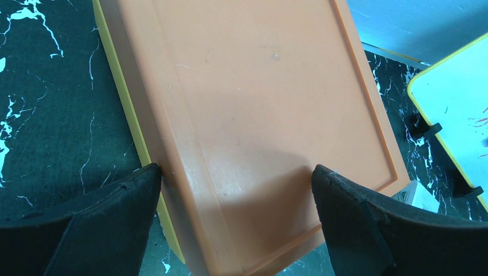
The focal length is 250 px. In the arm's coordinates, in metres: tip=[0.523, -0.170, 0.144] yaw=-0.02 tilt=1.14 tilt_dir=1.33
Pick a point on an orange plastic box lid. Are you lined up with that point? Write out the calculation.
Orange plastic box lid: pixel (248, 87)
Going straight down, the gripper lands at: (235, 169)
Error right in the image ≈ -0.002 m
Error up in the image ≈ 0.045 m
Image right, in the arm's axes = (cos(yaw), sin(yaw)) = (cos(-0.02), sin(-0.02)) = (1.000, -0.020)
Image up, in the arm's axes = (-sin(yaw), cos(yaw)) = (0.020, 1.000)
Move = error right × image right + error up × image up = -0.002 × (1.000, -0.020) + 0.045 × (0.020, 1.000) = (-0.001, 0.045) m
New position = tip + move = (0.523, -0.170) + (-0.001, 0.045) = (0.522, -0.125) m
Length of the move = √((-0.001)² + 0.045²) = 0.045 m
Lined up (within 0.02 m)? 0.045 ≥ 0.02, so no
